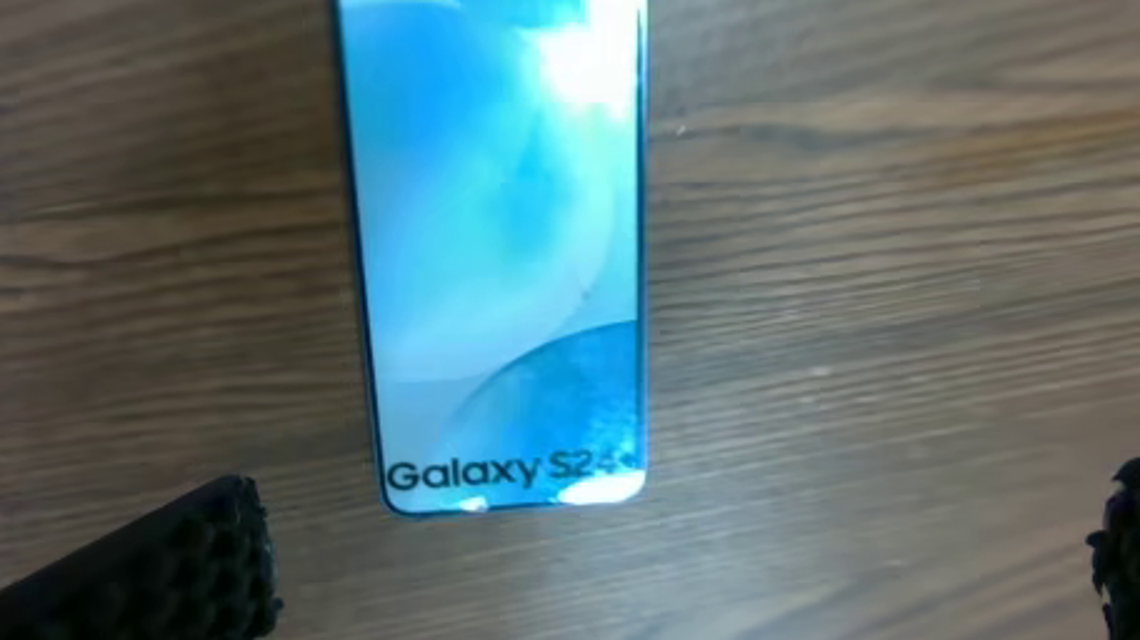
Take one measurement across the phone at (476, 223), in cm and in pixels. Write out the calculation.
True span ~ 7.4 cm
Opposite edges: (354, 226), (641, 219)
Span in pixels = sqrt((641 - 354)**2 + (226 - 219)**2) = 287 px
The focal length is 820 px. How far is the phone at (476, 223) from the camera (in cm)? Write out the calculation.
Depth = focal length * true span / span in pixels = 820 * 7.4 / 287 = 21.1 cm
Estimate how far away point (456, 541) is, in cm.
24.5
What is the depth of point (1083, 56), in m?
0.237
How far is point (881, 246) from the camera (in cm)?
24.2
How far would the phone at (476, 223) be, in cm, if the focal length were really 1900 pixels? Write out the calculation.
Depth = focal length * true span / span in pixels = 1900 * 7.4 / 287 = 49.0 cm
